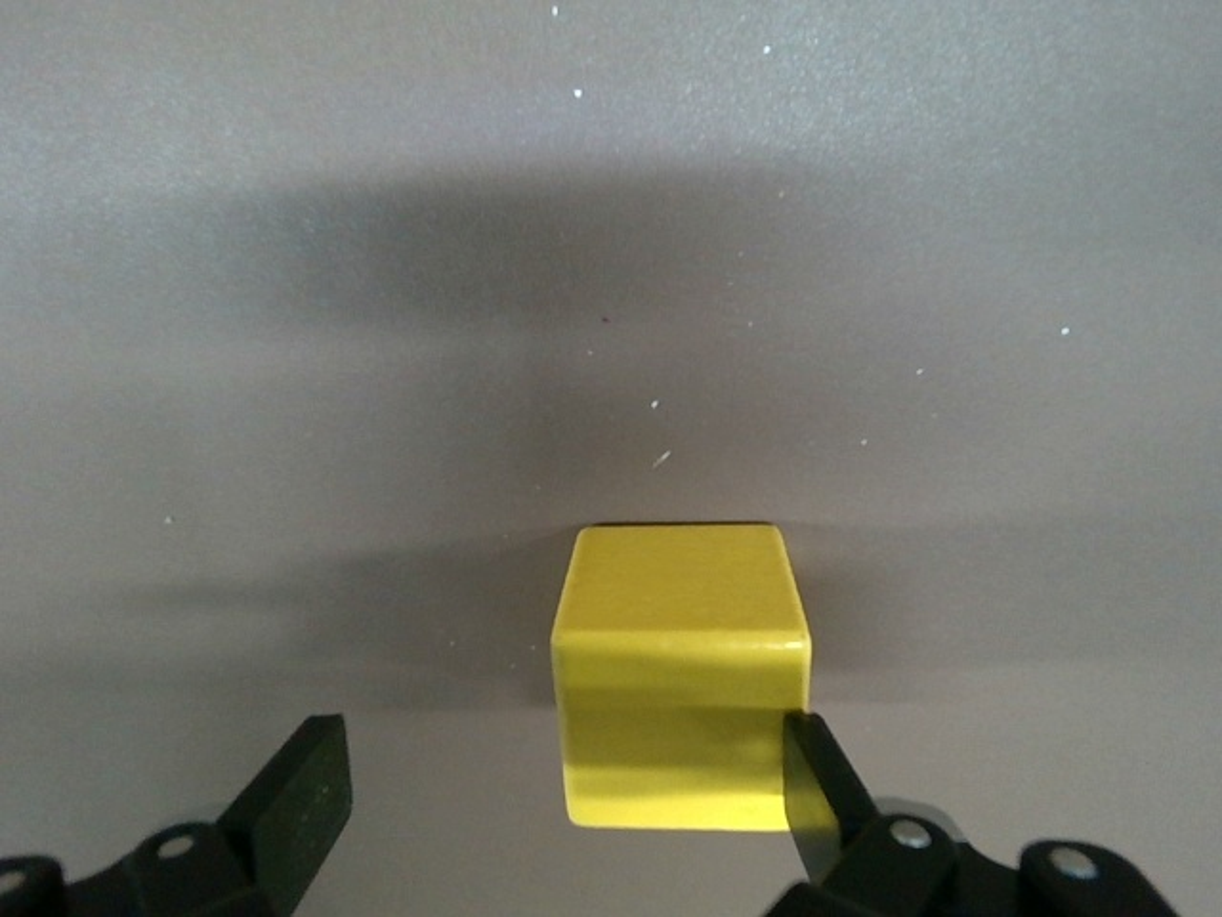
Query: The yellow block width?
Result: 2 inches
